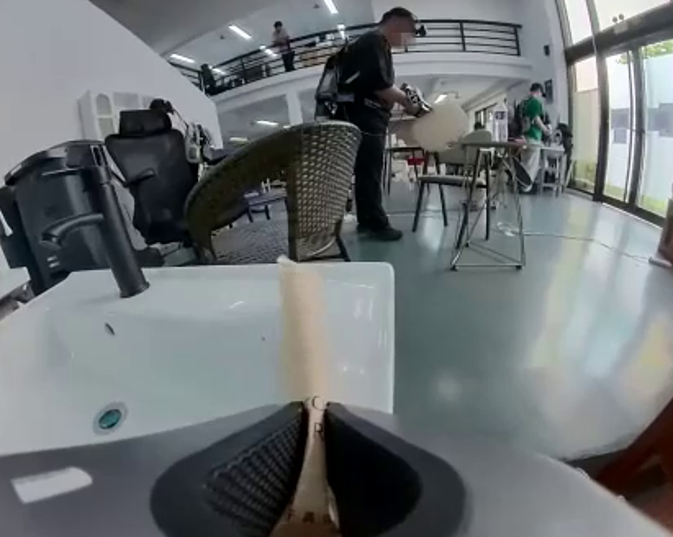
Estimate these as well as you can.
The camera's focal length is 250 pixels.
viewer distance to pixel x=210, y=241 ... 56.4 centimetres
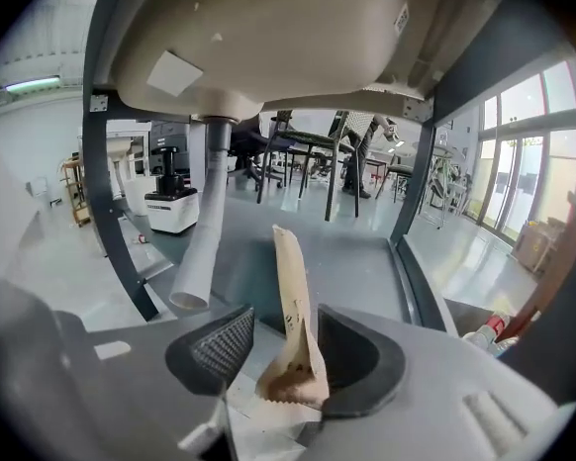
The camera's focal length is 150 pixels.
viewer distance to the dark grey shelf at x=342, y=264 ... 20.3 centimetres
